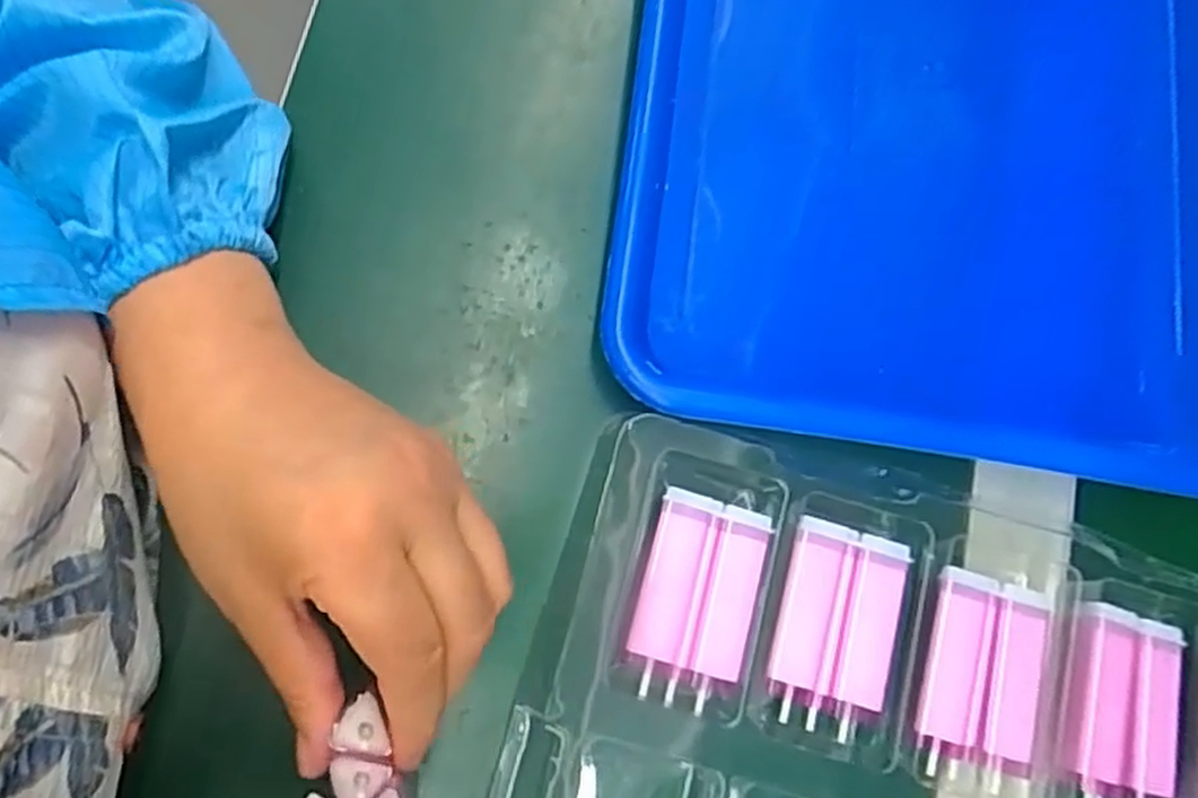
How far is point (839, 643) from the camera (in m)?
0.284
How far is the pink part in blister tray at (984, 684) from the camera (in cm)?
28.7
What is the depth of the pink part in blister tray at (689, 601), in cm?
28.2
